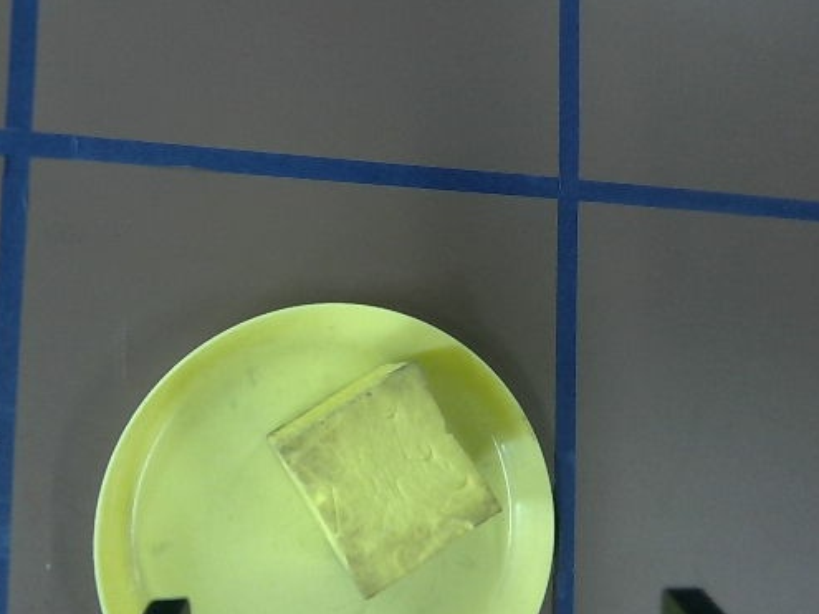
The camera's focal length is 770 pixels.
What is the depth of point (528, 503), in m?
0.326
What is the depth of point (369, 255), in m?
0.328
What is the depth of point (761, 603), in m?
0.361
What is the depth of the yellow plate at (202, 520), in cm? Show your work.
Real size: about 18.3 cm
Edge pixels: (98, 513), (551, 513)
Size in the image = 551 - 98 = 453 px
Depth = focal length * real size / size in the image = 770 * 18.3 / 453 = 31.1 cm
